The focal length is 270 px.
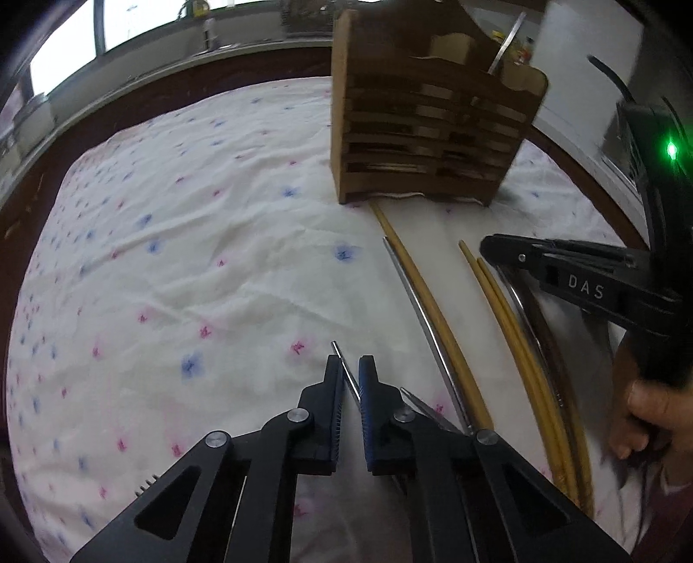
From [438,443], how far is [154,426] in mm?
121

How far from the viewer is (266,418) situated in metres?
0.10

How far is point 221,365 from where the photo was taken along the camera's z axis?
0.11 m

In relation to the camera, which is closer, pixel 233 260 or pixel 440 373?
pixel 440 373

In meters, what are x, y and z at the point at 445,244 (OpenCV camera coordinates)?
(0.062, -0.034, 0.164)

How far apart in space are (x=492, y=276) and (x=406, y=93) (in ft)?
0.39

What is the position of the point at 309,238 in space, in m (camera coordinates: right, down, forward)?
(-0.025, -0.035, 0.155)

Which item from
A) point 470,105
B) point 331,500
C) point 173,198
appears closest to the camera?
point 331,500

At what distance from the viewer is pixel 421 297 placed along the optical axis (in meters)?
0.14

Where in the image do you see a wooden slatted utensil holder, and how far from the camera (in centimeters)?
(433, 125), 13.2 centimeters

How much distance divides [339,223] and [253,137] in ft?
0.51

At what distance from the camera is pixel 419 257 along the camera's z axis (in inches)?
6.11

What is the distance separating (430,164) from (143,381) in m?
0.21

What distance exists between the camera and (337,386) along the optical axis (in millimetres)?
97

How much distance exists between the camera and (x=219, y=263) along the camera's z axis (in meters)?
0.14

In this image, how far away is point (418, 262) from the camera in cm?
15.3

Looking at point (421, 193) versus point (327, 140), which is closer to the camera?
point (421, 193)

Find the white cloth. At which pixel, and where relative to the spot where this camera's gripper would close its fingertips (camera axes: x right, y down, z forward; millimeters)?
[195,260], offset (-93, -56, 8)

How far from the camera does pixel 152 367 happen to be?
0.10 metres

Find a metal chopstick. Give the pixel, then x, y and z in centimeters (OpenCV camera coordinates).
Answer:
[348,372], at (-0.1, 3.4, 11.5)
